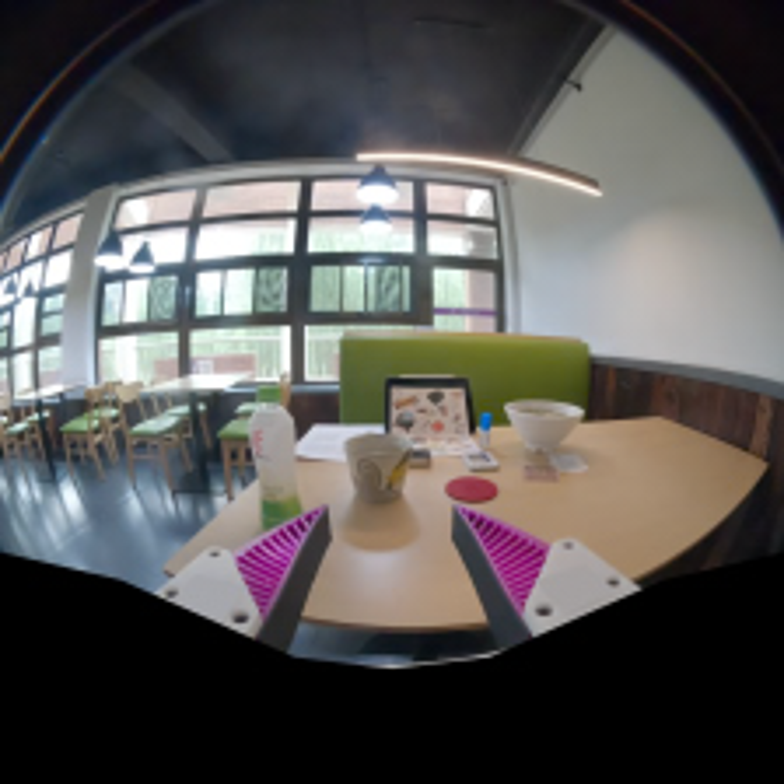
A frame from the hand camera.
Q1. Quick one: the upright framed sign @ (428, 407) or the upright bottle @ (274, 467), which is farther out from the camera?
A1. the upright framed sign

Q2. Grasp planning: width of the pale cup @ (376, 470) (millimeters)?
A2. about 78 mm

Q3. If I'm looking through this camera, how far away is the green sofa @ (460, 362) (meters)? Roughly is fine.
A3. about 1.44 m

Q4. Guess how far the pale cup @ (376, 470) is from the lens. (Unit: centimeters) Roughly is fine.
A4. about 44 cm

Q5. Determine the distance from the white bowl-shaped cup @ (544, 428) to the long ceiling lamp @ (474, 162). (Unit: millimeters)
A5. about 1169 mm

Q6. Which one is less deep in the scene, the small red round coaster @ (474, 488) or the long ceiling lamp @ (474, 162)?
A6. the small red round coaster

